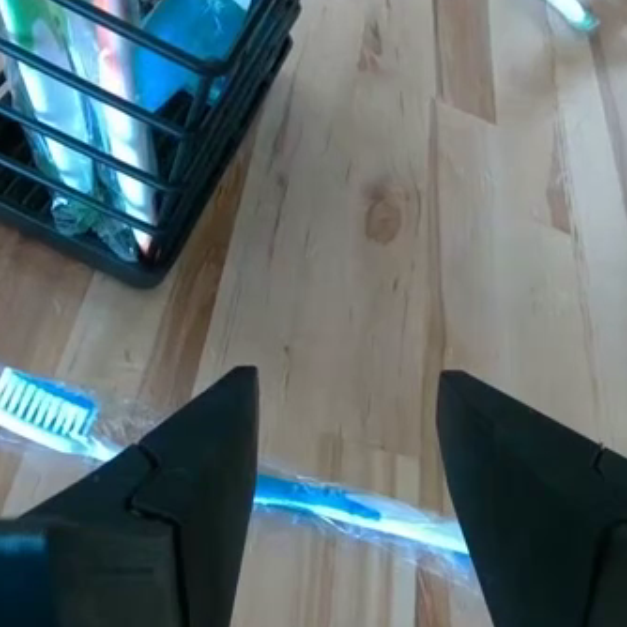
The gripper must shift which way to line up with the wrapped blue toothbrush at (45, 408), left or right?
Left.

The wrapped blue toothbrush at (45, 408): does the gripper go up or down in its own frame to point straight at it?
Down.

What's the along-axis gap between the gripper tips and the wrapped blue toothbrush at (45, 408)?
5.7 cm.

